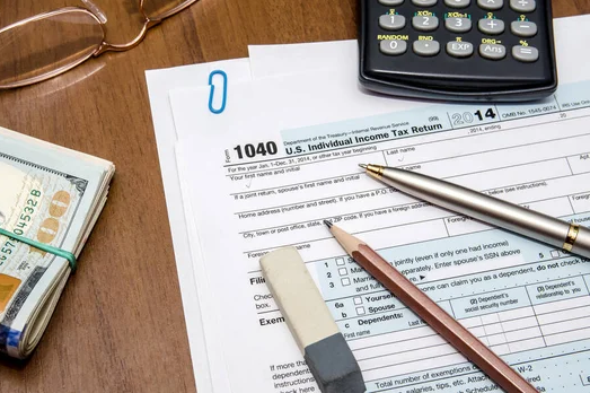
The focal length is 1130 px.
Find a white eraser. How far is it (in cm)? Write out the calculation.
Position in the image: (298, 296)
Endpoints: (273, 251), (319, 340)
Span in the image = √((319 − 273)² + (340 − 251)²) = 100 px
Actual span ≈ 3.6 cm
Distance from the camera = focal length × actual span ÷ span in the image = 1130 × 3.6 ÷ 100 = 40.7 cm
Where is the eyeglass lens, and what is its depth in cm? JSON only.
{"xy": [40, 47], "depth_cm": 45.2}
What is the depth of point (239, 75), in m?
0.449
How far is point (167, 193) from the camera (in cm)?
42.8
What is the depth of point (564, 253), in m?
0.416
